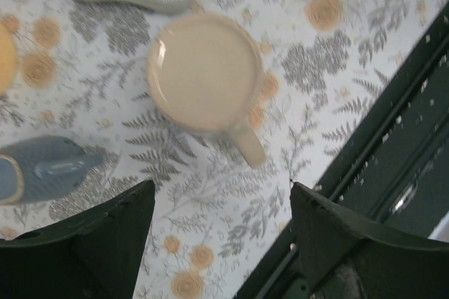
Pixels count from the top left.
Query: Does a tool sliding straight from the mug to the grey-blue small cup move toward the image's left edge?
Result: yes
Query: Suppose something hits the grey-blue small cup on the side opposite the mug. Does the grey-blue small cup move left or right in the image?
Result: right
